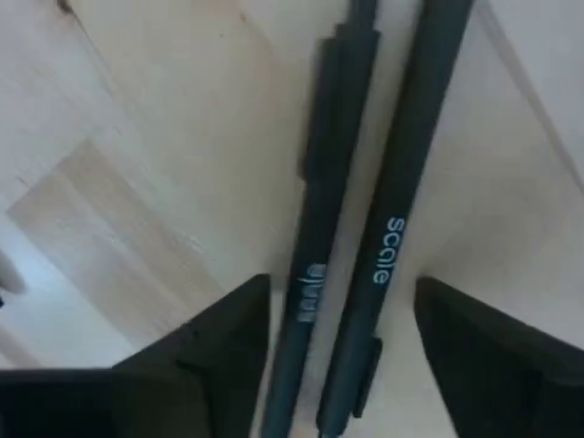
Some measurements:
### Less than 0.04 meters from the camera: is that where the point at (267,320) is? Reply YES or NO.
NO

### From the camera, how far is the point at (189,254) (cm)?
approx. 11.4 centimeters

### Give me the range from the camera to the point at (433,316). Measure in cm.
approx. 9.2 centimeters

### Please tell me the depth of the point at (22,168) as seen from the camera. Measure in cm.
approx. 11.1 centimeters

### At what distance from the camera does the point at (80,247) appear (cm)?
approx. 11.8 centimeters

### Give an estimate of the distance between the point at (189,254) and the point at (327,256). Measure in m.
approx. 0.040 meters

